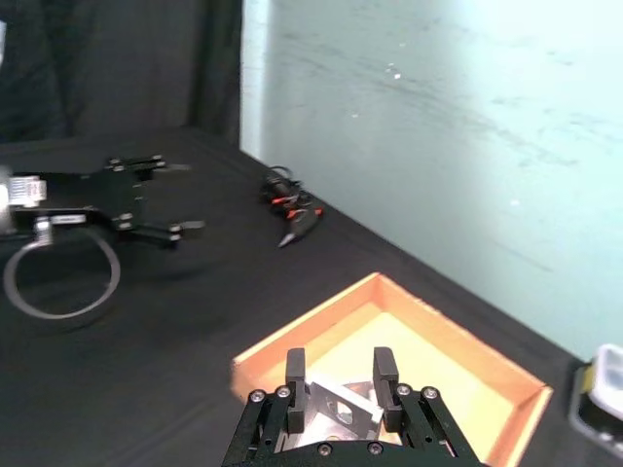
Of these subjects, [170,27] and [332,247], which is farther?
[170,27]

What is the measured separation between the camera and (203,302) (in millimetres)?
409

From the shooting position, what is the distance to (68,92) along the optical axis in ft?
2.446

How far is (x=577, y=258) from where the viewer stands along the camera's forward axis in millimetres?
652

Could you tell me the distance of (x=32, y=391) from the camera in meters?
0.297

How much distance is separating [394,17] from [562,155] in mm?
417

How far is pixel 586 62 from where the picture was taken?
1.868 feet

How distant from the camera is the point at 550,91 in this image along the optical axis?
61.1 centimetres

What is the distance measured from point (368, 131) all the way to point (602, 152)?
17.69 inches

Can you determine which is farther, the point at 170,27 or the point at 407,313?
the point at 170,27

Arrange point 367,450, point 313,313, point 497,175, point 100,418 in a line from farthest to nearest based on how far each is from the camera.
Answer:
point 497,175, point 313,313, point 100,418, point 367,450

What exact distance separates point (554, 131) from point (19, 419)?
2.514 feet

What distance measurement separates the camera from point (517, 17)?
0.616 m

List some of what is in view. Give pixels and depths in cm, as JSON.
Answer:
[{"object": "angle iron", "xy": [336, 406], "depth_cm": 14.9}]

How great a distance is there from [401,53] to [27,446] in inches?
32.32

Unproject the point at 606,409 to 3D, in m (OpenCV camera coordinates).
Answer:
(0.259, 0.153, 0.332)

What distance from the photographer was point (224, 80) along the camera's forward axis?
38.36 inches

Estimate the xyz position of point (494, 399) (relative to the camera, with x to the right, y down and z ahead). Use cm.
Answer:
(18.0, 16.1, 37.1)
